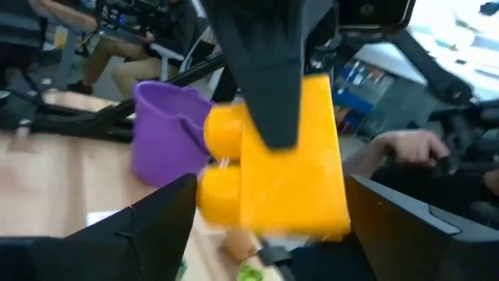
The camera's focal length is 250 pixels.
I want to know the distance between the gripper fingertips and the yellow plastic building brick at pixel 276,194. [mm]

around 14 mm

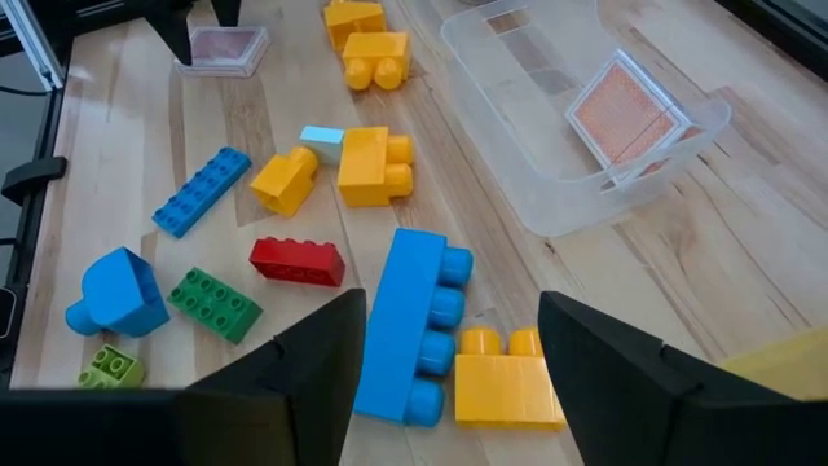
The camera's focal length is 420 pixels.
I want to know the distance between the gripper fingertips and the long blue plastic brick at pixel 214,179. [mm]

around 341 mm

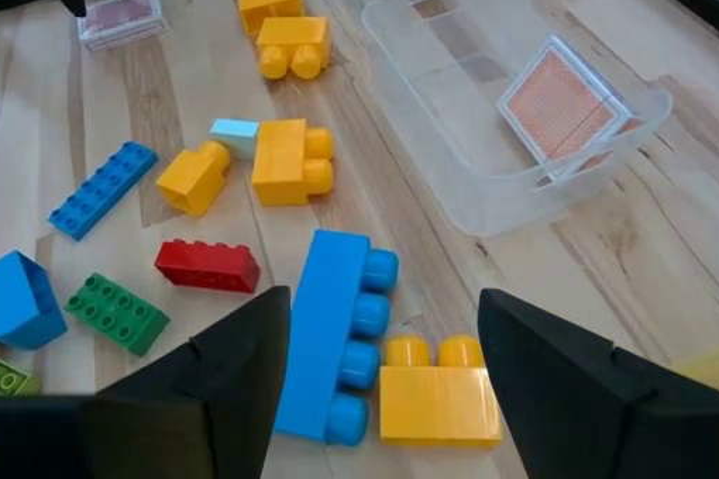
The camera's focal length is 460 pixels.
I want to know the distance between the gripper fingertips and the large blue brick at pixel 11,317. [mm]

around 300 mm

